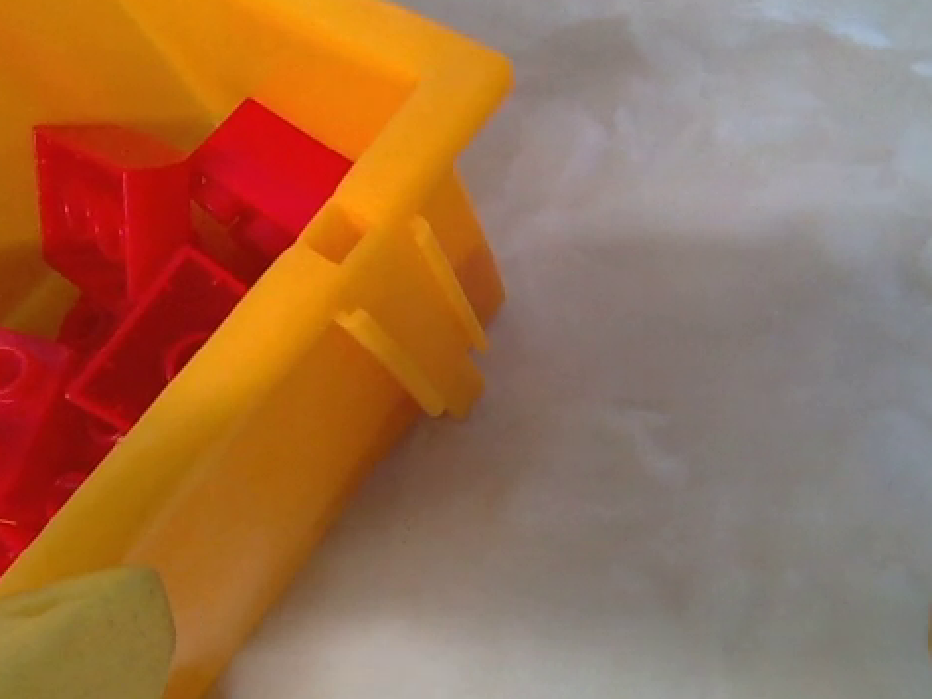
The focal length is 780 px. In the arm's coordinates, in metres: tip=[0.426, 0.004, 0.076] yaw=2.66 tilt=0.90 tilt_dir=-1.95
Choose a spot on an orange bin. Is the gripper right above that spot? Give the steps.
Orange bin: pixel (410, 46)
Spot straight below the gripper: (593, 632)
Offset right in the picture ≈ -0.018 m
Offset up in the picture ≈ 0.074 m
Picture right, in the arm's axes = (cos(yaw), sin(yaw)) = (cos(2.66), sin(2.66)) = (-0.886, 0.463)
Picture up, in the arm's axes = (-sin(yaw), cos(yaw)) = (-0.463, -0.886)
Move = offset right * picture right + offset up * picture up = -0.018 * (-0.886, 0.463) + 0.074 * (-0.463, -0.886) = (-0.018, -0.074) m
Target = tip + move = (0.426, 0.004) + (-0.018, -0.074) = (0.408, -0.070) m
Length of the move = sqrt((-0.018)^2 + (-0.074)^2) = 0.076 m
Lined up (within 0.02 m)? 0.076 >= 0.02, so no
